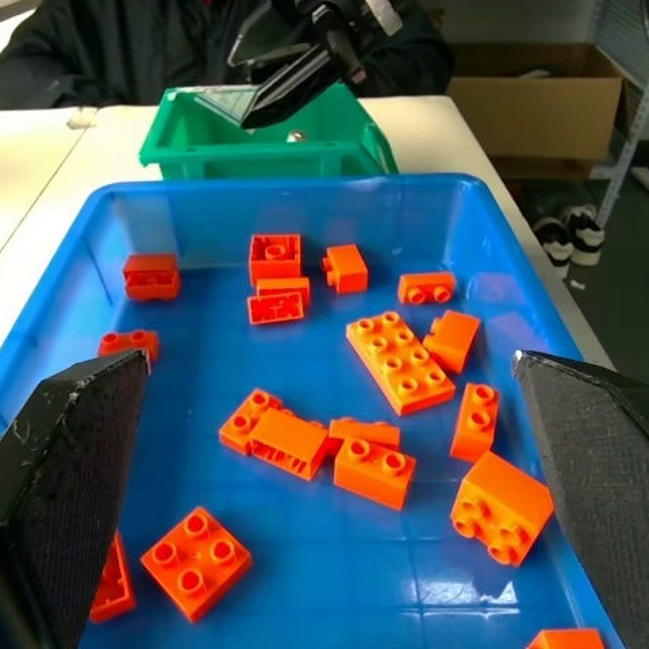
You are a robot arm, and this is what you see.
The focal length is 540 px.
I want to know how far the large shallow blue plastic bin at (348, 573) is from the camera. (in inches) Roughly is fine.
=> 8 in
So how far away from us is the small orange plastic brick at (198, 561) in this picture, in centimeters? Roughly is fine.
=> 20 cm
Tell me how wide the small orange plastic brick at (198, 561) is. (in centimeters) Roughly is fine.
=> 3 cm
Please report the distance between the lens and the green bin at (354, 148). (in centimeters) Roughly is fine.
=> 32 cm
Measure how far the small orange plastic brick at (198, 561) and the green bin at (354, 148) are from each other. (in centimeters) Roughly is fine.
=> 24 cm
